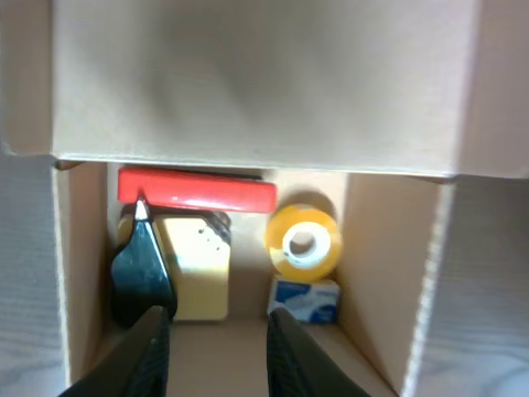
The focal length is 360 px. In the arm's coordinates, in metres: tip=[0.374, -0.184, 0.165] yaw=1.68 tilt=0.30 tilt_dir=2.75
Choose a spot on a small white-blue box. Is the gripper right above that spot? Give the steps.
Small white-blue box: pixel (309, 299)
Spot straight below the gripper: (181, 207)
Offset right in the picture ~ 0.100 m
Offset up in the picture ~ -0.080 m
Picture right, in the arm's axes = (cos(yaw), sin(yaw)) = (cos(1.68), sin(1.68)) = (-0.109, 0.994)
Picture up, in the arm's axes = (-sin(yaw), cos(yaw)) = (-0.994, -0.109)
Move = offset right * picture right + offset up * picture up = 0.100 * (-0.109, 0.994) + (-0.080) * (-0.994, -0.109) = (0.069, 0.108) m
New position = tip + move = (0.374, -0.184) + (0.069, 0.108) = (0.443, -0.076) m
Distance to move = sqrt(0.069**2 + 0.108**2) = 0.128 m
Lined up (within 0.02 m)? 0.128 >= 0.02, so no
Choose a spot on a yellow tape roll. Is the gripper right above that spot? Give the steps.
Yellow tape roll: pixel (304, 266)
Spot straight below the gripper: (181, 207)
Offset right in the picture ~ 0.095 m
Offset up in the picture ~ -0.052 m
Picture right, in the arm's axes = (cos(yaw), sin(yaw)) = (cos(1.68), sin(1.68)) = (-0.109, 0.994)
Picture up, in the arm's axes = (-sin(yaw), cos(yaw)) = (-0.994, -0.109)
Move = offset right * picture right + offset up * picture up = 0.095 * (-0.109, 0.994) + (-0.052) * (-0.994, -0.109) = (0.041, 0.100) m
New position = tip + move = (0.374, -0.184) + (0.041, 0.100) = (0.415, -0.084) m
Distance to move = sqrt(0.041**2 + 0.100**2) = 0.108 m
Lined up (within 0.02 m)? 0.108 >= 0.02, so no
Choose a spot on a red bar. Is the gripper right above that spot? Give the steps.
Red bar: pixel (176, 189)
Spot straight below the gripper: (181, 207)
Offset right in the picture ~ -0.004 m
Offset up in the picture ~ 0.012 m
Picture right, in the arm's axes = (cos(yaw), sin(yaw)) = (cos(1.68), sin(1.68)) = (-0.109, 0.994)
Picture up, in the arm's axes = (-sin(yaw), cos(yaw)) = (-0.994, -0.109)
Move = offset right * picture right + offset up * picture up = -0.004 * (-0.109, 0.994) + 0.012 * (-0.994, -0.109) = (-0.011, -0.005) m
New position = tip + move = (0.374, -0.184) + (-0.011, -0.005) = (0.363, -0.189) m
Distance to move = sqrt((-0.011)**2 + (-0.005)**2) = 0.012 m
Lined up (within 0.02 m)? 0.012 < 0.02, so yes
